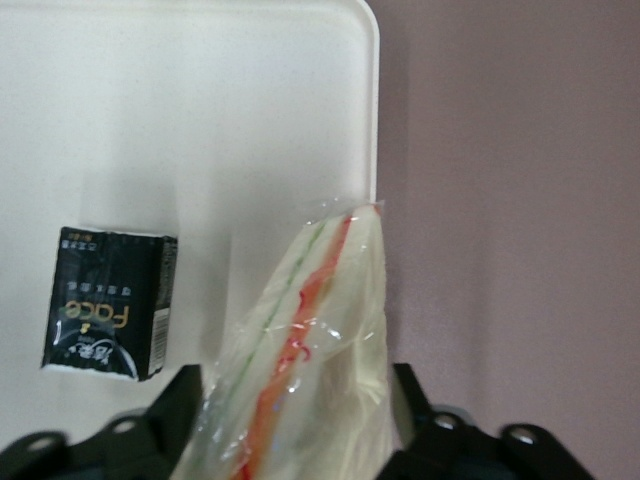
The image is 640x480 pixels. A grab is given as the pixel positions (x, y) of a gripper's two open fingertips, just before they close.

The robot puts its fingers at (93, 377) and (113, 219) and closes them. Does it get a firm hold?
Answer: Yes

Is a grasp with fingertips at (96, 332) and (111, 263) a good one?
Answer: No

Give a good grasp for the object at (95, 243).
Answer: [[105, 379], [125, 220]]

